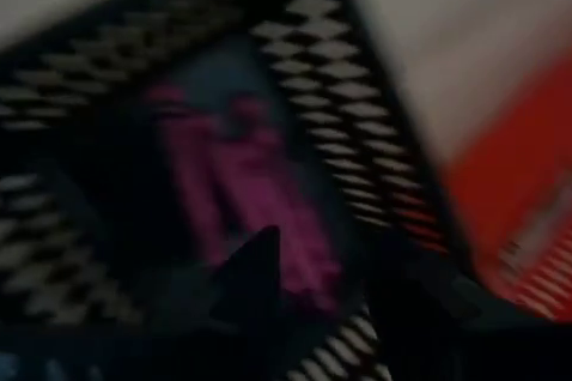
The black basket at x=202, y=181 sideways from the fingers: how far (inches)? 1.7 in to the left
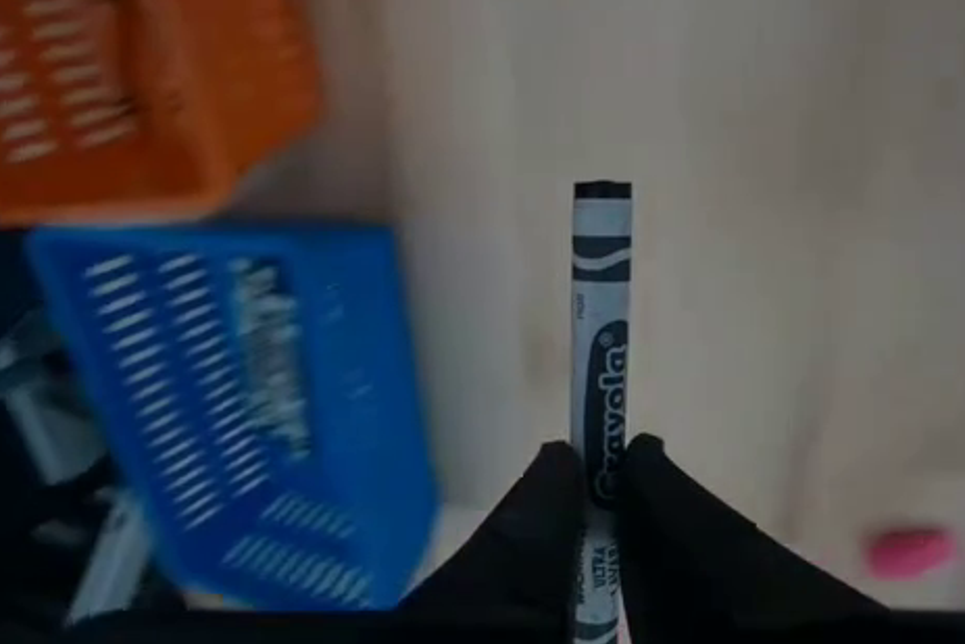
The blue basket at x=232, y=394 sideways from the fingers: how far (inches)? 5.3 in to the left
